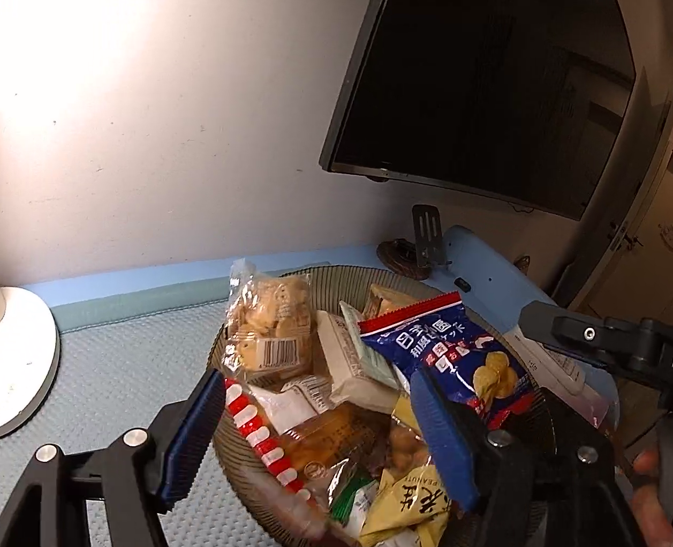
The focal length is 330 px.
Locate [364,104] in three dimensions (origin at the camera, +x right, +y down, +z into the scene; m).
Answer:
(0.023, -0.128, 0.228)

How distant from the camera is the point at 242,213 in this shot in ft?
1.167

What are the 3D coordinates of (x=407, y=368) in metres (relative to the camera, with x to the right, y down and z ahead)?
(0.044, 0.057, 0.192)

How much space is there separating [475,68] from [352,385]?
29.3 centimetres

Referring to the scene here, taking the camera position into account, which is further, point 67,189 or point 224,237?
point 224,237

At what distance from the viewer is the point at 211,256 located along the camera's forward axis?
366 mm

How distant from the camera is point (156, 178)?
0.897 feet

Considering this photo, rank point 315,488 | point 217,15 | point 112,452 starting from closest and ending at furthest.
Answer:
point 112,452
point 315,488
point 217,15

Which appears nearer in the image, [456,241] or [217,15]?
[217,15]

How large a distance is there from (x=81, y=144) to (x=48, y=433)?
23.8 centimetres

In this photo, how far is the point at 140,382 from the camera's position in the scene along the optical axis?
210 millimetres

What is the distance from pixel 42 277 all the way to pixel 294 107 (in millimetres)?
322

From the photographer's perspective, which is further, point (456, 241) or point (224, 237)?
point (456, 241)

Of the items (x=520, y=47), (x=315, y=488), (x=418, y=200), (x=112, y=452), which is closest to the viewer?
(x=112, y=452)

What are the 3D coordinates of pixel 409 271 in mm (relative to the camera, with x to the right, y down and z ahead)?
(108, -4, 477)

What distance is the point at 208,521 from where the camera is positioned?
0.151 metres

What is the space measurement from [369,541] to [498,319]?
1.363ft

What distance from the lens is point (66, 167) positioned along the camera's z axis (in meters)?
0.210

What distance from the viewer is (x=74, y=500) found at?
0.046 metres

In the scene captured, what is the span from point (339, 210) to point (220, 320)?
0.737ft

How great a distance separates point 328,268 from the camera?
0.940 ft

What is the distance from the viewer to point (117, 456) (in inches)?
2.20

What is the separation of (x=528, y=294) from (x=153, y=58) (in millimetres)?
530
